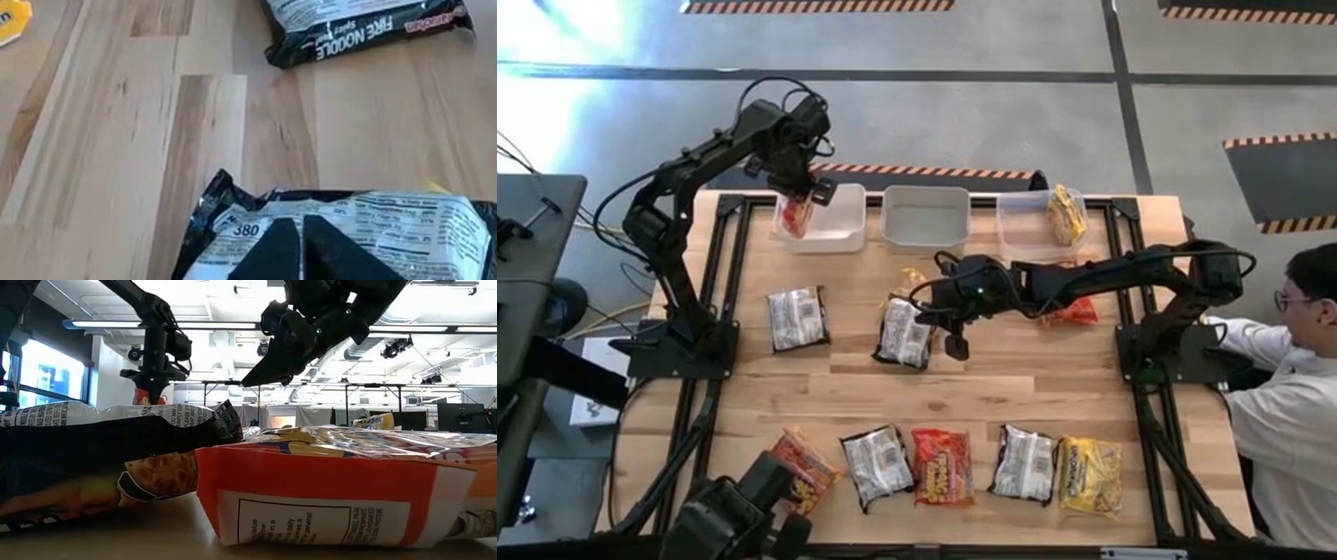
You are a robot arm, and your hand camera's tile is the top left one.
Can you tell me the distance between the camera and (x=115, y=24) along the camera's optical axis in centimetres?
36.5

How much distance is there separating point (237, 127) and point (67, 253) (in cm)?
12.0

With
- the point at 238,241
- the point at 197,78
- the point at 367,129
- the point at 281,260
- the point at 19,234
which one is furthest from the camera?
the point at 197,78

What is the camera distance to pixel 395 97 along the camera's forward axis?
0.996 ft

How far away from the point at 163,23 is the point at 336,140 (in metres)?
0.165

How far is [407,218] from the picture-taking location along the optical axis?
0.649 ft

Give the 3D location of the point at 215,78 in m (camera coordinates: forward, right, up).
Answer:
(0.325, -0.022, 0.041)

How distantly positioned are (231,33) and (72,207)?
165 millimetres

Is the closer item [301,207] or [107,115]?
[301,207]

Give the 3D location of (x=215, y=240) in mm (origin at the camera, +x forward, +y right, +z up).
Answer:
(224, -15, -47)

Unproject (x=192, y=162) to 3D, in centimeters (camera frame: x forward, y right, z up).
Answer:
(28.4, -3.2, -1.3)

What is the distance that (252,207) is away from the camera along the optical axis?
0.251m

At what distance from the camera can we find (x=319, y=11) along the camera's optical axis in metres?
0.313

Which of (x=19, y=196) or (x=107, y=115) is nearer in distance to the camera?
(x=19, y=196)

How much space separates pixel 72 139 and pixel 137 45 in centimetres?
8.9

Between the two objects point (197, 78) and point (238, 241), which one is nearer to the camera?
point (238, 241)

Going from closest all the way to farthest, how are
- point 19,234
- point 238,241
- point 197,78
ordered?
1. point 238,241
2. point 19,234
3. point 197,78

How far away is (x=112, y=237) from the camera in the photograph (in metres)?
0.257

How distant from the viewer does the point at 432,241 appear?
18.6 centimetres

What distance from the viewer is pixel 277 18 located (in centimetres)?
32.7

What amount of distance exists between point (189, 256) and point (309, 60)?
15.9 cm

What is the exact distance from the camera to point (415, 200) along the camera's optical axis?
204 mm

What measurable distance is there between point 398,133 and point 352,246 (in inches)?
8.40
